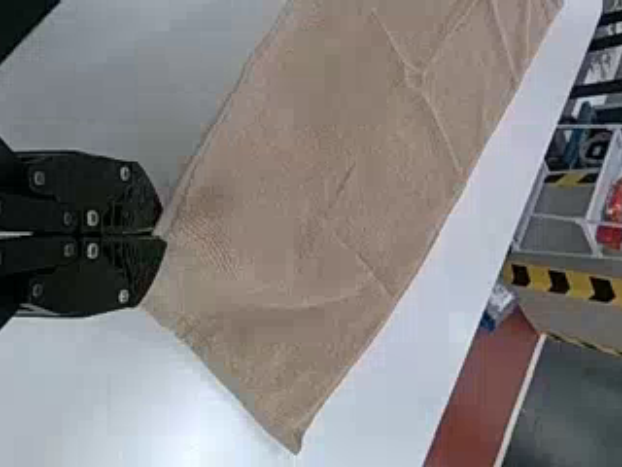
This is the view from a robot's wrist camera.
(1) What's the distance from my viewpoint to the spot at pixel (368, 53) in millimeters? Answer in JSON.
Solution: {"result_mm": 424}
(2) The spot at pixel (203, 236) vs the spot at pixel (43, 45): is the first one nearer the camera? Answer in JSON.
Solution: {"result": false}
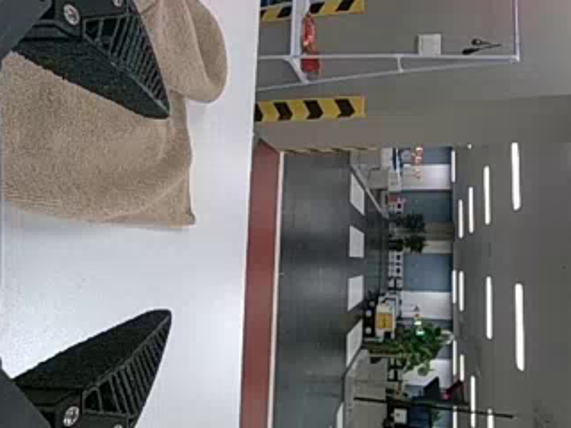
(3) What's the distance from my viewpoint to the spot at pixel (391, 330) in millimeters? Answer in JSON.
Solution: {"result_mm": 8729}
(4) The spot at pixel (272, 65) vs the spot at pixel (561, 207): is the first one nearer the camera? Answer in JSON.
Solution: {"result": true}
